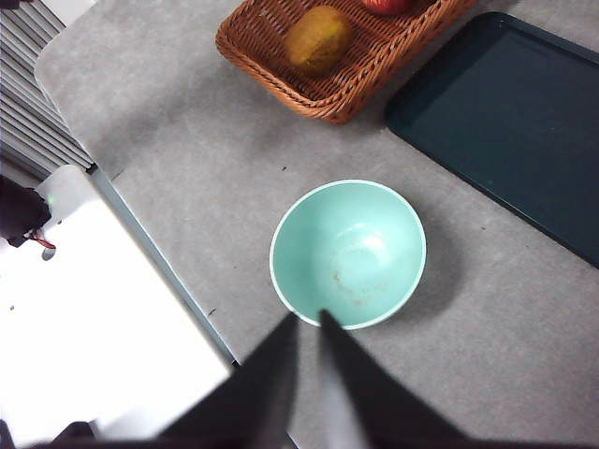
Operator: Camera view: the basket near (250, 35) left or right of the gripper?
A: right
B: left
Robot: B
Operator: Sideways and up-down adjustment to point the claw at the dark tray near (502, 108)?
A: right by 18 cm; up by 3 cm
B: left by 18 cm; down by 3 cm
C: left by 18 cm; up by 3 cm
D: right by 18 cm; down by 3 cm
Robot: A
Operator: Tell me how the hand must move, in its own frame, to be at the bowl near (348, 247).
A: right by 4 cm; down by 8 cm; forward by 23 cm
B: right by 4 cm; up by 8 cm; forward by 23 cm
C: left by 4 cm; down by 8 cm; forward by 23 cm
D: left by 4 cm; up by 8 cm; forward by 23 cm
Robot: A
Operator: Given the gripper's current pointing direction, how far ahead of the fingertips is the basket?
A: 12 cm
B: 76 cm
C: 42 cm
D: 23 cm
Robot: C
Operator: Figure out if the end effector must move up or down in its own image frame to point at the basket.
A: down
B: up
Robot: B
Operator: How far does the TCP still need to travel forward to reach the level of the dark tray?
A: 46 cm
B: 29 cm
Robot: B
